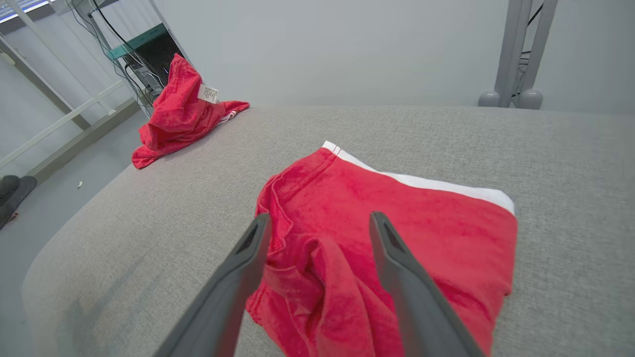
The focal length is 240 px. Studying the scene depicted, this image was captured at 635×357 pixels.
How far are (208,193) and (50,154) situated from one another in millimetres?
2513

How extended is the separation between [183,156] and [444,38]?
53.3 centimetres

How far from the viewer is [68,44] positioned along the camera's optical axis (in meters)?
1.723

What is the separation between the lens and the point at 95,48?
1.850 m

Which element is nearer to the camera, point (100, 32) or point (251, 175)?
point (251, 175)

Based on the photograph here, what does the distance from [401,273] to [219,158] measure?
342 mm

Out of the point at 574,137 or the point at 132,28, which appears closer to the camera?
the point at 574,137

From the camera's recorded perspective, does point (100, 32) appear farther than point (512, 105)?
Yes

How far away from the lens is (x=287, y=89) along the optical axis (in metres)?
0.768

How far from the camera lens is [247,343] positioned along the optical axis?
0.554 ft

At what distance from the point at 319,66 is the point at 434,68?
29.0 cm

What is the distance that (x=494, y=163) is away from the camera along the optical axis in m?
0.208

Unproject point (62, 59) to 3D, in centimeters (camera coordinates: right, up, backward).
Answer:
(-191.3, 104.2, -172.5)

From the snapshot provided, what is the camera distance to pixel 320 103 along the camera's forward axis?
2.445 feet

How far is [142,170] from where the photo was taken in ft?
1.434

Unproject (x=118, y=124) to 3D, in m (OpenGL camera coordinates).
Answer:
(-1.740, 0.644, -2.095)

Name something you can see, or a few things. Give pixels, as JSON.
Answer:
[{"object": "ridge", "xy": [341, 281]}]

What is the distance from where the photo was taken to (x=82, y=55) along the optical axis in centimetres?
181.2
